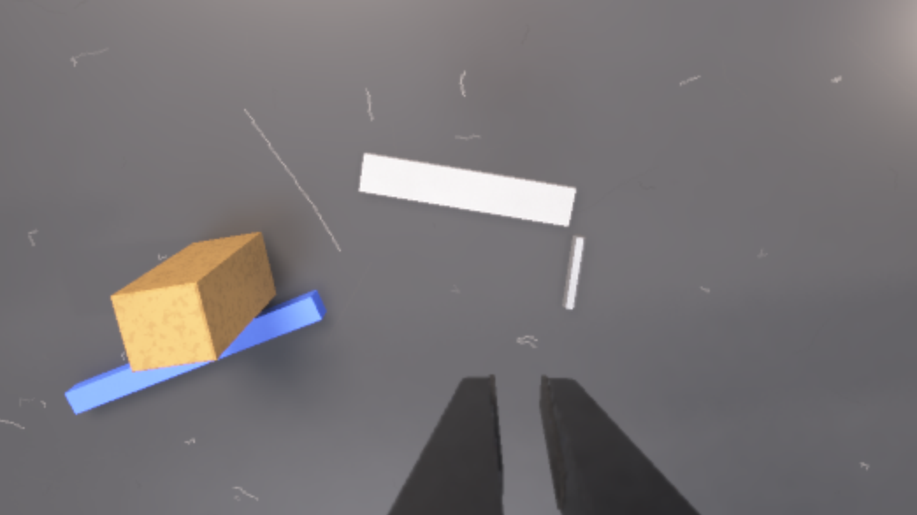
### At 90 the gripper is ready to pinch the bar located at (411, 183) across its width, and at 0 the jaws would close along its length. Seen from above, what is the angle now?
9 deg.

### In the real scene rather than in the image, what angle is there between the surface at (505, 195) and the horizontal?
0 deg.

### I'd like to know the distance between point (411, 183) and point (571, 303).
3.2 in.

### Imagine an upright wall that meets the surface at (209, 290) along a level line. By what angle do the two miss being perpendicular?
90 deg.

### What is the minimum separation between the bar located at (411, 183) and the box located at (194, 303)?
1.8 in.

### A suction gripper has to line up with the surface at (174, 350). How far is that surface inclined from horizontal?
0 deg.

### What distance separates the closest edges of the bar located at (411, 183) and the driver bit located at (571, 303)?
0.2 in.

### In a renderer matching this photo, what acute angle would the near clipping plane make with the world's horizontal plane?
16 deg.

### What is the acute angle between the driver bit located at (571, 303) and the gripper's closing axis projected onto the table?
84 deg.

